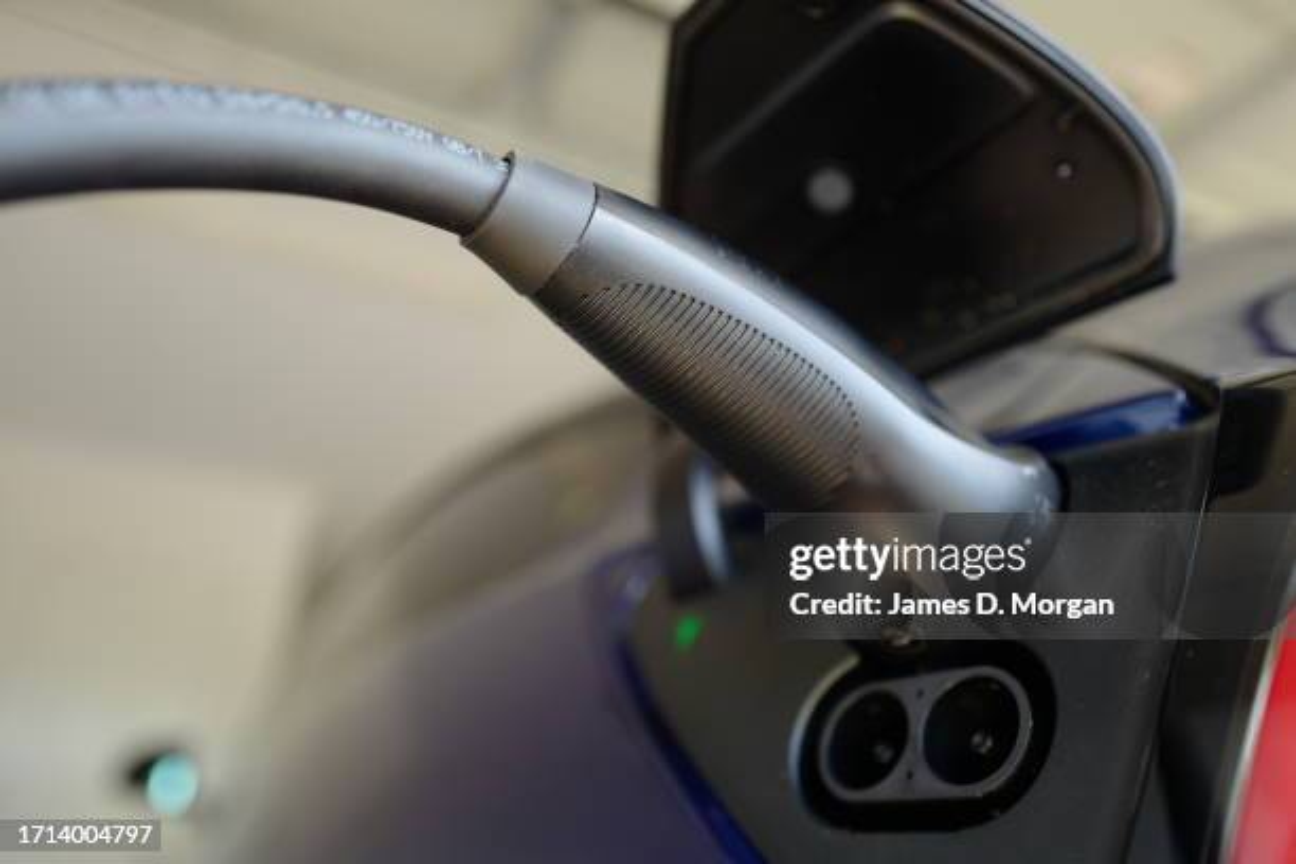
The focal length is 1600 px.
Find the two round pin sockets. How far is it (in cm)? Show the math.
Location: (918, 746)
Edge pixels: (795, 763), (1047, 731)
Apparent size = √((1047 − 795)² + (763 − 731)²) = 254 px
Physical size ≈ 6.1 cm
Distance from the camera = focal length × physical size / apparent size = 1600 × 6.1 / 254 = 38.4 cm
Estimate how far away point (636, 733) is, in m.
0.46
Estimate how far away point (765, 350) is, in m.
0.36
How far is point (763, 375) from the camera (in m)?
0.36
